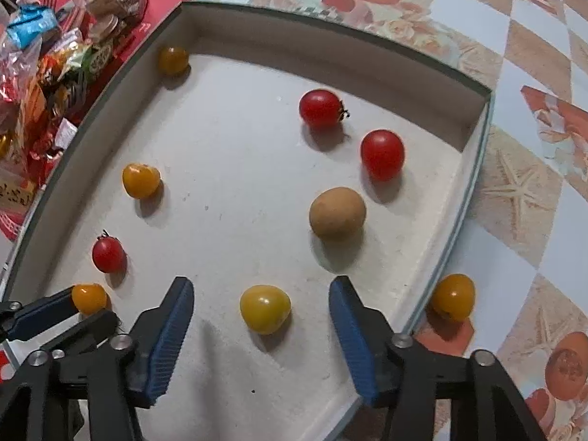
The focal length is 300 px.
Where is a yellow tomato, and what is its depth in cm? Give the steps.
Location: (266, 307)
Edges: (242, 294), (284, 321)
Size in the image = √((284 - 242)² + (321 - 294)²) = 50 px
True size ≈ 2.1 cm
Depth = focal length × true size / size in the image = 300 × 2.1 / 50 = 12.6 cm
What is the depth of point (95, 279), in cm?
16.7
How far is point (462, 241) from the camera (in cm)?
12.4
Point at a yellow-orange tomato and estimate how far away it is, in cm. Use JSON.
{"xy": [139, 178], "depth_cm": 15.5}
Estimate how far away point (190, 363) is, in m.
0.14
